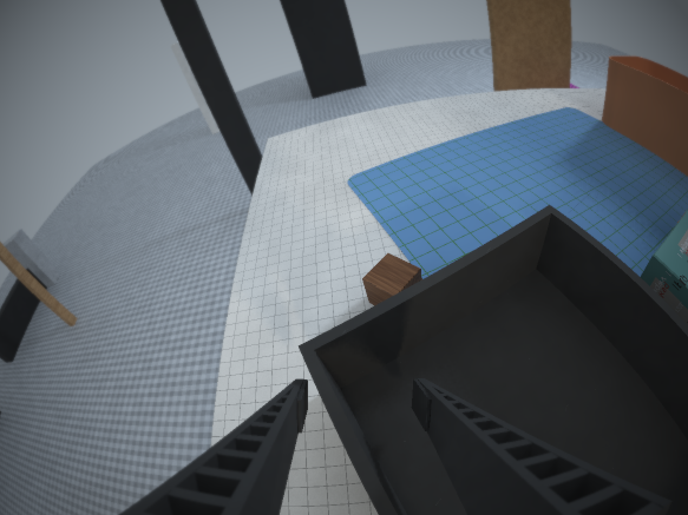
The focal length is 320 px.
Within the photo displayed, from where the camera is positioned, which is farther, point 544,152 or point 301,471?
point 544,152

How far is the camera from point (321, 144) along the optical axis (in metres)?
0.379

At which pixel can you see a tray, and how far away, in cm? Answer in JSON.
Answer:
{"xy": [558, 381], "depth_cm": 12.9}

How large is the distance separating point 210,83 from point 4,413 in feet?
6.985

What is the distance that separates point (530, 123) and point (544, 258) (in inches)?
9.67

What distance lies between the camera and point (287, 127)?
2.162 meters

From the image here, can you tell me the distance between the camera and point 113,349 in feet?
3.457

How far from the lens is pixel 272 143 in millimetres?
425

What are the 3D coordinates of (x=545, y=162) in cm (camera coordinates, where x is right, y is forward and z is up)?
(19.6, 25.9, 9.6)

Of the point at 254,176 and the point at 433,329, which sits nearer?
the point at 433,329

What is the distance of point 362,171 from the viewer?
30.8cm

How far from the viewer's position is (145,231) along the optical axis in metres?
1.664

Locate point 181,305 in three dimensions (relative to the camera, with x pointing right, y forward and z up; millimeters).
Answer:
(-640, 1131, -184)

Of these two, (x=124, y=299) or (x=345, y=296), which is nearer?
(x=345, y=296)

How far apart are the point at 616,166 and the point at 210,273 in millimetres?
1290

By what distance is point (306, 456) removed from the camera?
13.9cm

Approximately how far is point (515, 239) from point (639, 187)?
0.214m

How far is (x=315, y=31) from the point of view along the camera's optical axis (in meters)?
2.126

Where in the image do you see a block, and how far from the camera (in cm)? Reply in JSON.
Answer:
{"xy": [390, 278], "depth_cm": 17.6}
